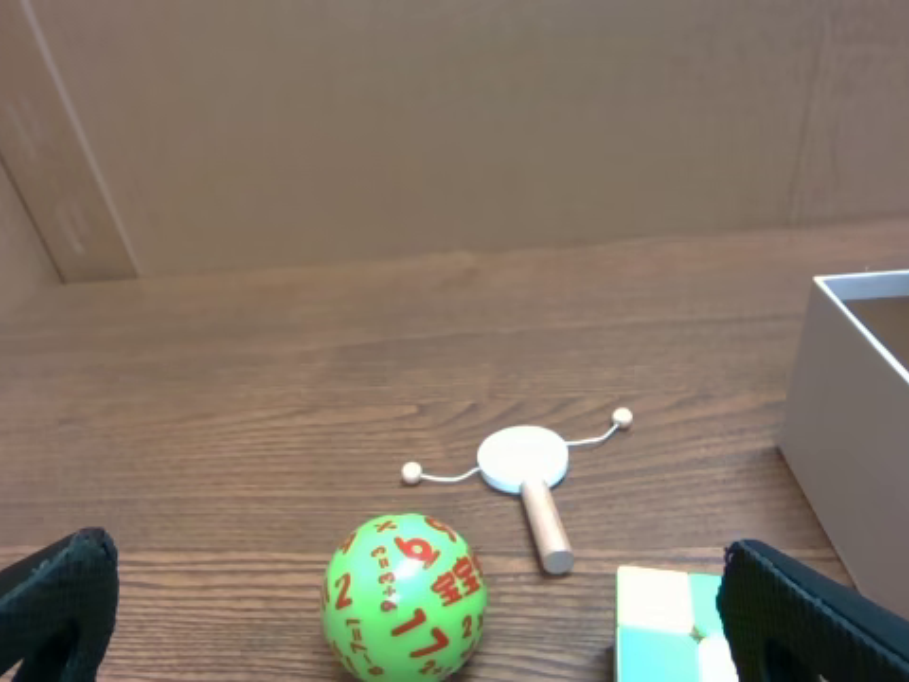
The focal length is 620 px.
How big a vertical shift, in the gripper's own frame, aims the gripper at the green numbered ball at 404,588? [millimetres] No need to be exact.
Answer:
down 102 mm
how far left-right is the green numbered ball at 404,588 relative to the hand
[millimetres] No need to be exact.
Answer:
left 6 mm
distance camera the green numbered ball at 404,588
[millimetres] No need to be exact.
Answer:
218 mm
